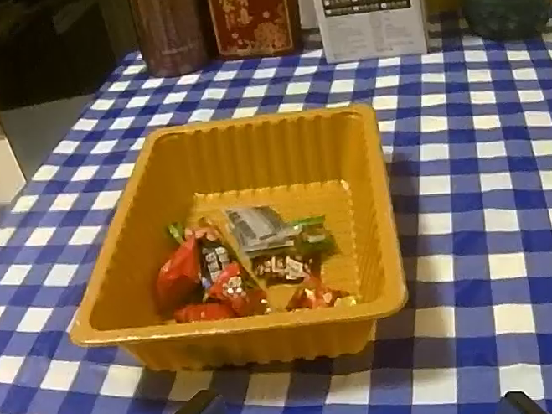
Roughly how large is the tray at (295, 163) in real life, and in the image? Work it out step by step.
True size ≈ 21.2 cm
Edges: (98, 259), (394, 224)
Apparent size = √((394 − 98)² + (259 − 224)²) = 298 px
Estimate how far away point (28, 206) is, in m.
0.614
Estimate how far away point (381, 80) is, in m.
0.736
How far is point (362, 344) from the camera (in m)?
0.411
